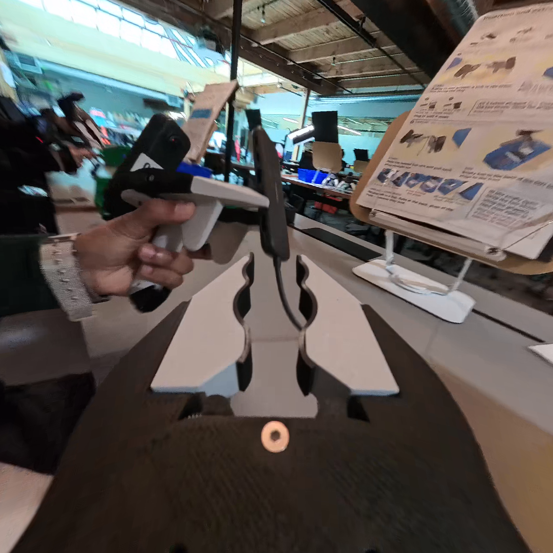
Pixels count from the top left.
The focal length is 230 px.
The surface at <548, 416> appears at a camera distance of 11 in.
The depth at the surface at <310, 399> is 9 in.
Weighing the surface at <374, 251> against the surface at <418, 277> for camera distance, the nearer is the surface at <418, 277>.
The surface at <438, 219> appears at a camera distance of 15 in.
In this image, the surface at <69, 89> is behind the surface at <316, 185> by roughly 97 in.
Measured in 3D, the distance from the surface at <374, 251> to the surface at <418, 277> is 6 in.
